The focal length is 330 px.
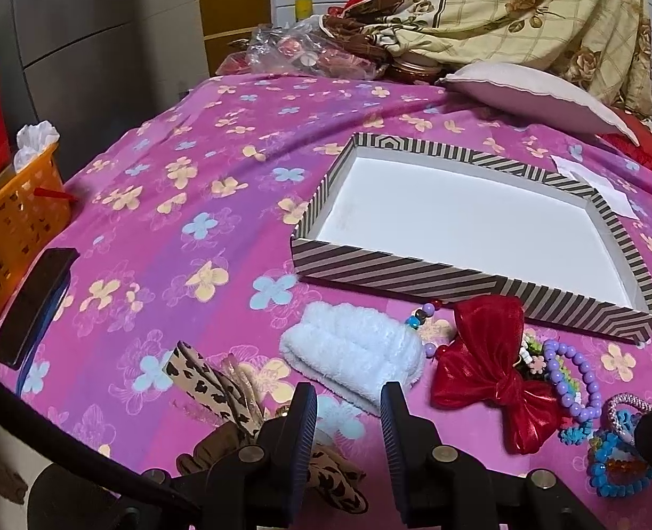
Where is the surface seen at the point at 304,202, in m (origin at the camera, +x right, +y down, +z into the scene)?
(-0.023, -0.066, 0.344)

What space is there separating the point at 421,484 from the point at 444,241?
0.829ft

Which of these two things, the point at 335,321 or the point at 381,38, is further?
the point at 381,38

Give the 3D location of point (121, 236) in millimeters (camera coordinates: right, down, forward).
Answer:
(-236, -40, 326)

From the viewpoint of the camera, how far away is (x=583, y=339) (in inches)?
8.19

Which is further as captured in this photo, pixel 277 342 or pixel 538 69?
pixel 538 69

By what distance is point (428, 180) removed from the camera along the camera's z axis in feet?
1.20

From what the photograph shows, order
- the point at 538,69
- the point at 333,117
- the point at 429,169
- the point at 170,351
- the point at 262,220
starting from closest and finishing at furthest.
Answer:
the point at 170,351 < the point at 262,220 < the point at 429,169 < the point at 333,117 < the point at 538,69

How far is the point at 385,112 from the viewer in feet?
1.66

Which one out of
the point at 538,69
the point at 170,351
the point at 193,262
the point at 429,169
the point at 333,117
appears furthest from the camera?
the point at 538,69

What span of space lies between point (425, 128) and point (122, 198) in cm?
45.0

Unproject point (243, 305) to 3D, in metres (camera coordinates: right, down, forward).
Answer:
(-0.066, 0.031, 0.253)

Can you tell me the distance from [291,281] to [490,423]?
18.5 centimetres

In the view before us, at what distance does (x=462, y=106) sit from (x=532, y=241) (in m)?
0.42

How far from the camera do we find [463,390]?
0.564 ft

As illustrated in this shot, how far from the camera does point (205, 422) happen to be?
18.6 cm

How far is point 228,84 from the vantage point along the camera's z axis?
71.1cm

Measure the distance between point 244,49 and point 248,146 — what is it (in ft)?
2.52

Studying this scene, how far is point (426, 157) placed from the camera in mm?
381

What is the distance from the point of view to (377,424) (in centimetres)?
18.2

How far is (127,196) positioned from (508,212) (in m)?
0.46

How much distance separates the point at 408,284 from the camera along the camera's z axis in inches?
8.96
